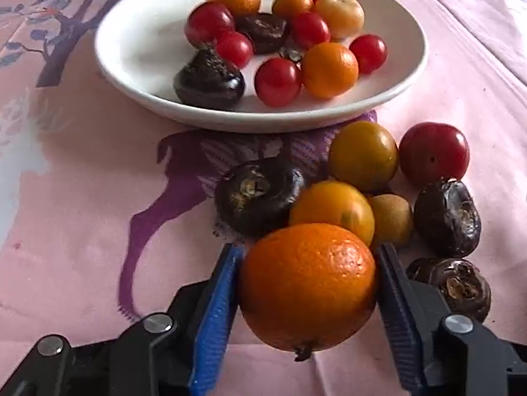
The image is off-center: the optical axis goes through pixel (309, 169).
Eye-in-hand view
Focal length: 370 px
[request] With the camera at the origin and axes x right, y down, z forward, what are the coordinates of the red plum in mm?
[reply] (66, -5, 186)
